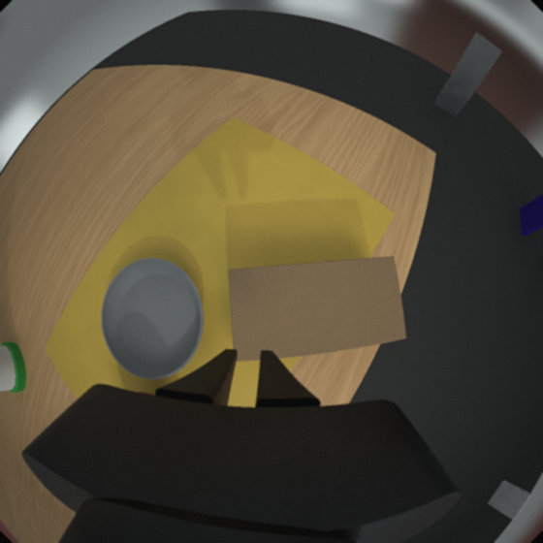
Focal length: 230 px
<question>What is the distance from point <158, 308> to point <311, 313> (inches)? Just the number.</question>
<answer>6.4</answer>
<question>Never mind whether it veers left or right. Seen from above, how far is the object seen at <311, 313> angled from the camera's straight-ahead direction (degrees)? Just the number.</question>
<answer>85</answer>
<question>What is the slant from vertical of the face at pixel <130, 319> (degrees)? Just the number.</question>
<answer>90</answer>
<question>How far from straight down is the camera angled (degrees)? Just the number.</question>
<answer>13</answer>
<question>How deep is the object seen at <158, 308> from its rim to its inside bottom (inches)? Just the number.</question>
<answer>0.7</answer>
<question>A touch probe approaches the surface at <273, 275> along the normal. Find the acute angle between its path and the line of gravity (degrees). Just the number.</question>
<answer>0</answer>
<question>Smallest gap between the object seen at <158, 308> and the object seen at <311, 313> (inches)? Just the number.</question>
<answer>1.3</answer>
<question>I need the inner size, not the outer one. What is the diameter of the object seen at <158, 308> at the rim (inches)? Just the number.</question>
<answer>4.8</answer>
